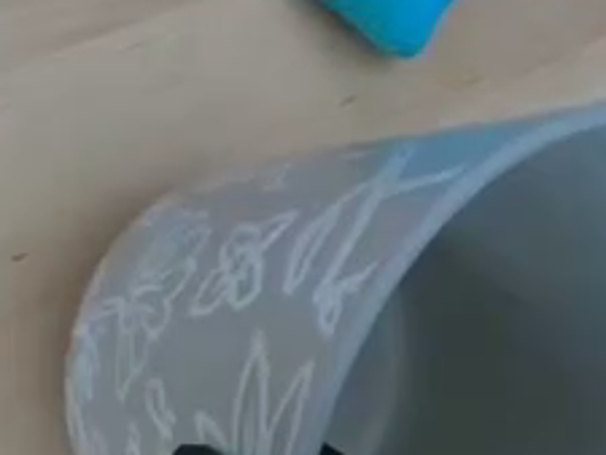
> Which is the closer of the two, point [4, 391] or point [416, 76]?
point [4, 391]
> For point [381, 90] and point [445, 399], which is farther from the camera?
point [381, 90]
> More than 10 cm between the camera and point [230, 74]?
Yes
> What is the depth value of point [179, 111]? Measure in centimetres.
20.4
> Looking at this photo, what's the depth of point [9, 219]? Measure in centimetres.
17.9
